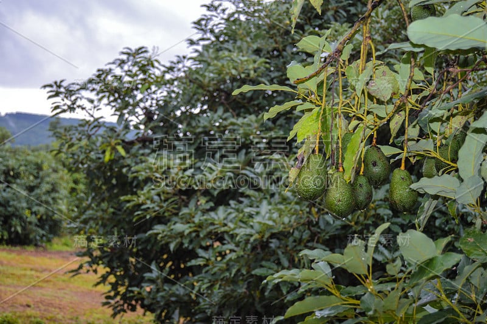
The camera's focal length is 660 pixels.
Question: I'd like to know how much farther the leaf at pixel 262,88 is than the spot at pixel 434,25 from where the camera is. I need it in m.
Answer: 0.27

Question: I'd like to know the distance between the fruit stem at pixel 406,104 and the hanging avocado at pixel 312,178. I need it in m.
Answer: 0.26

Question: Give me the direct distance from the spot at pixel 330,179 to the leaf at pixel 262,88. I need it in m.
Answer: 0.25

